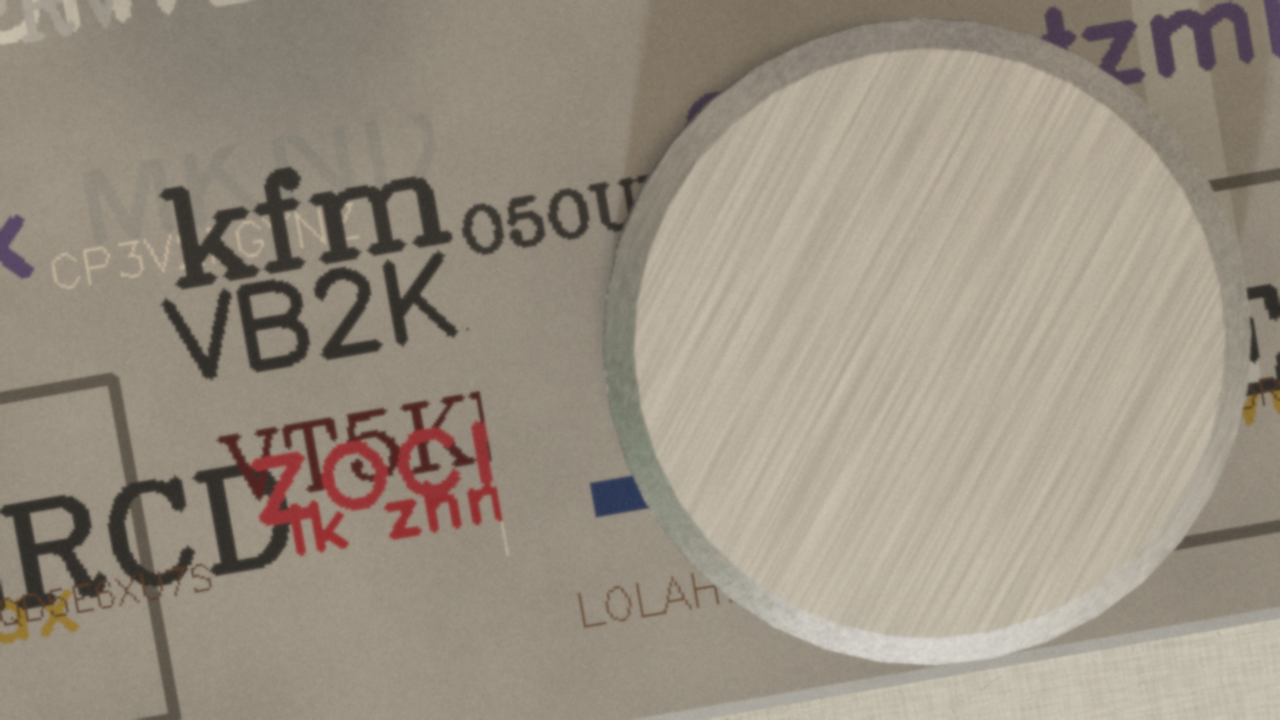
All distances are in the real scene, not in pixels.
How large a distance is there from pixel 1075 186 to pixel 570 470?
85 millimetres

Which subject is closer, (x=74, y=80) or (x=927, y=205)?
(x=927, y=205)

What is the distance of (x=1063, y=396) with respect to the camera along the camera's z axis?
51.2cm

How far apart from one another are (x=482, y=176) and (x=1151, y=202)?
3.74 inches

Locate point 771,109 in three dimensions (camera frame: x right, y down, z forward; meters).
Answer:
(0.017, -0.032, 0.510)

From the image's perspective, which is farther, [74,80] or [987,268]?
[74,80]

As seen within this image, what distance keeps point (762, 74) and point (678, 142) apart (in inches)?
0.55

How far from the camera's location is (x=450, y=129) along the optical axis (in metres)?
0.545

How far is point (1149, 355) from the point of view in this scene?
20.16 inches

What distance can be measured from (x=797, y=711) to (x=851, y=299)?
0.779 meters

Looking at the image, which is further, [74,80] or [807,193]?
[74,80]

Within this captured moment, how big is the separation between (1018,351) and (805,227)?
32 millimetres

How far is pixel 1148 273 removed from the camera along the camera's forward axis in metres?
0.511

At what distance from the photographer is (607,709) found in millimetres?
550

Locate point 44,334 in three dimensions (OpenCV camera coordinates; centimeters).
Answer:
(-8.3, -0.4, 54.7)

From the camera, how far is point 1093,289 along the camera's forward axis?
51.2 centimetres

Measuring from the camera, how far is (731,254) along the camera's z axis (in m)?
0.511

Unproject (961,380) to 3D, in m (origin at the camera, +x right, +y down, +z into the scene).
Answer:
(0.042, 0.003, 0.512)

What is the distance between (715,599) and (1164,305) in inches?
3.14

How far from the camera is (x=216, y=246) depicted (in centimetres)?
54.6

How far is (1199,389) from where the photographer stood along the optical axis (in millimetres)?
512
